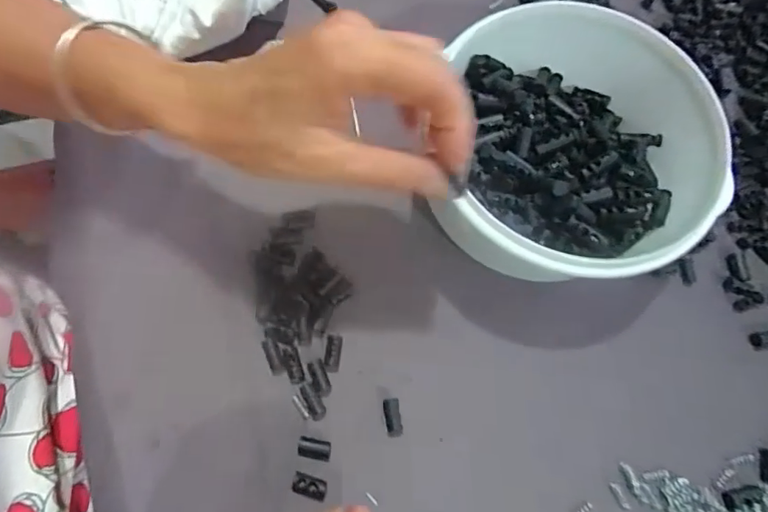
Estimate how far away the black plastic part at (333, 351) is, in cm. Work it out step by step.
Endpoints: (335, 334), (329, 372)
Physical size ≈ 2.3 cm
Size in pixels = √((335 − 329)² + (372 − 334)²) = 38 px
Focal length ≈ 490 px
Distance = focal length × physical size ÷ size in pixels = 490 × 2.3 ÷ 38 = 29.7 cm
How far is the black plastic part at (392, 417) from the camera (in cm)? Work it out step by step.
Endpoints: (389, 397), (395, 437)
Physical size ≈ 2.4 cm
Size in pixels = √((395 − 389)² + (437 − 397)²) = 40 px
Distance = focal length × physical size ÷ size in pixels = 490 × 2.4 ÷ 40 = 29.4 cm
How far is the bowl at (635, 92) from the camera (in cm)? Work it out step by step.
Endpoints: (429, 203), (730, 203)
Physical size ≈ 18.4 cm
Size in pixels = 730 − 429 = 301 px
Distance = focal length × physical size ÷ size in pixels = 490 × 18.4 ÷ 301 = 30.0 cm
